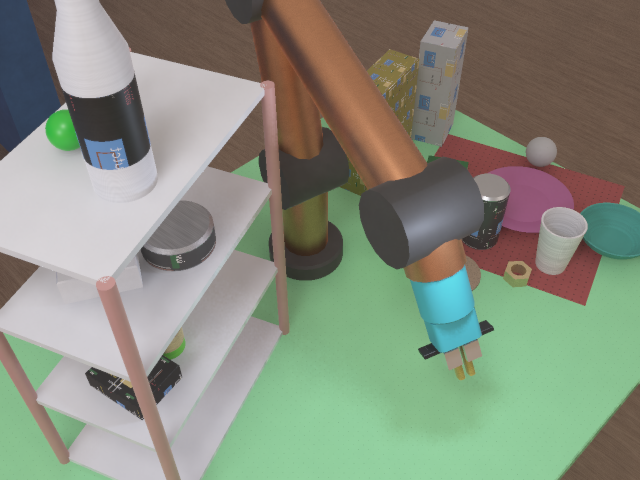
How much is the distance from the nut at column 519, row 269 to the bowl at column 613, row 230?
Around 205 mm.

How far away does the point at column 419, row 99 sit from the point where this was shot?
Around 1355 mm.

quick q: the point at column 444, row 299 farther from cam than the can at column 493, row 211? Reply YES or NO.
NO.

